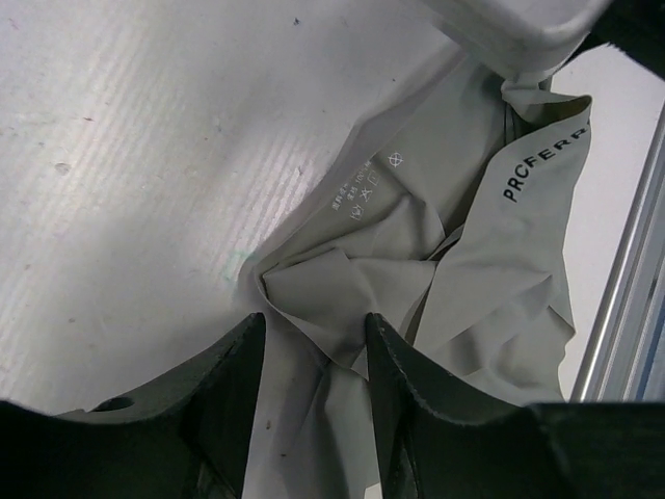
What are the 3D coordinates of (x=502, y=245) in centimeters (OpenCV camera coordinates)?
(7.8, -0.3, 19.3)

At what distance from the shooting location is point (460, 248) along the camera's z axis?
0.182 meters

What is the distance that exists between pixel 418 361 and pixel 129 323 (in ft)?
0.321

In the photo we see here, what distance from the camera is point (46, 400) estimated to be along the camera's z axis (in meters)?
0.126

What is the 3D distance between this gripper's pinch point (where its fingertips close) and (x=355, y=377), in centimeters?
3.5

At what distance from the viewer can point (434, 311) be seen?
0.172 meters

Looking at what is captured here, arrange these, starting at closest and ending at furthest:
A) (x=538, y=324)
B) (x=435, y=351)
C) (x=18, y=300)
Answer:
(x=18, y=300) < (x=435, y=351) < (x=538, y=324)

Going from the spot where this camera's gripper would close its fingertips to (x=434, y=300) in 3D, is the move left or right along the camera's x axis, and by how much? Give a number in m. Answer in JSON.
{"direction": "right", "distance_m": 0.049}

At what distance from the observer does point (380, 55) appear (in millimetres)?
177

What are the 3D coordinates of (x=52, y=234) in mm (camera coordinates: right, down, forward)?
(-90, -6, 125)

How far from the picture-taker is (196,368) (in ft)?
0.302

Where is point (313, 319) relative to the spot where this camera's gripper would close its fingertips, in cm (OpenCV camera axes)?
(-0.2, 0.1, 0.9)

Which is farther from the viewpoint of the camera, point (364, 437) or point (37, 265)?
point (364, 437)

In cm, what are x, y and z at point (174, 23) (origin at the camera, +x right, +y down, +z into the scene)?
(-5.7, -7.9, 13.8)

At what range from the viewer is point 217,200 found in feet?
0.485

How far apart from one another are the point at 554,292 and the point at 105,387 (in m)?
0.197

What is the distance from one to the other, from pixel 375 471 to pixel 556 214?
0.151 m

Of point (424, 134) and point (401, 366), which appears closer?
point (401, 366)

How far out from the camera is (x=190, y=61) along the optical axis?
0.141m

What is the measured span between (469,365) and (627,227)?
7.05 inches

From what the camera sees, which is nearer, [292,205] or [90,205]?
[90,205]

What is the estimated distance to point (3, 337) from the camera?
12.1 centimetres

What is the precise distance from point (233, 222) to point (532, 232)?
14.5 cm

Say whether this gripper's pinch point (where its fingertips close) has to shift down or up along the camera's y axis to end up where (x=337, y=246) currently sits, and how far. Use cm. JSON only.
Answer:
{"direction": "up", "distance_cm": 2.7}

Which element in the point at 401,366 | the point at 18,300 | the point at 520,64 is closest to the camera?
the point at 520,64

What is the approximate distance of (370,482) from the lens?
16.8 centimetres

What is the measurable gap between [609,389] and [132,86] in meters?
0.318
